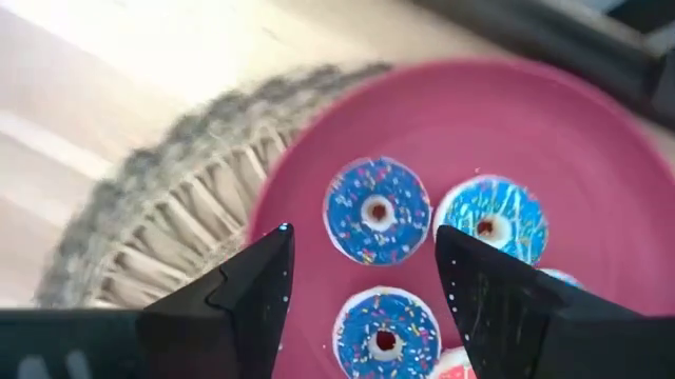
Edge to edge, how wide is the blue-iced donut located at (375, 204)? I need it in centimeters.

To fit around the blue-iced donut located at (375, 204), the fingers should spread 4.9 cm.

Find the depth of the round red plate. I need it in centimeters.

From the viewpoint of this photo, the round red plate is 15.4 cm away.

